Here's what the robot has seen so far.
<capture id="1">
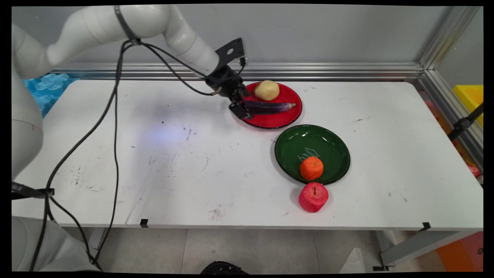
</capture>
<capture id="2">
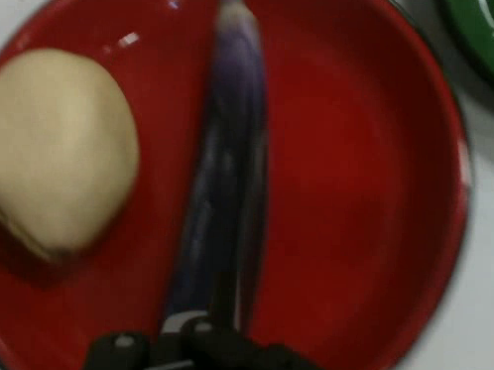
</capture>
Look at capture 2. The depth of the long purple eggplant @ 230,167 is 279 millimeters.
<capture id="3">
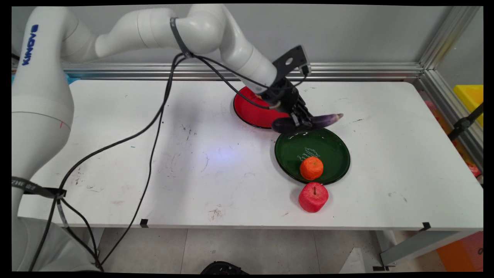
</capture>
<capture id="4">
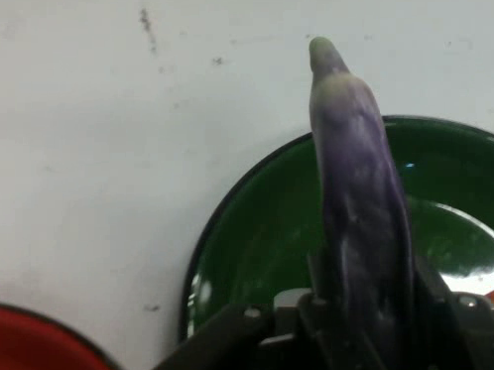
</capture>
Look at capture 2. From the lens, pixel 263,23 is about 318 millimeters away.
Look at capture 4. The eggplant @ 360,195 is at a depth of 151 millimeters.
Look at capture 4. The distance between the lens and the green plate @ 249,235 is 308 millimeters.
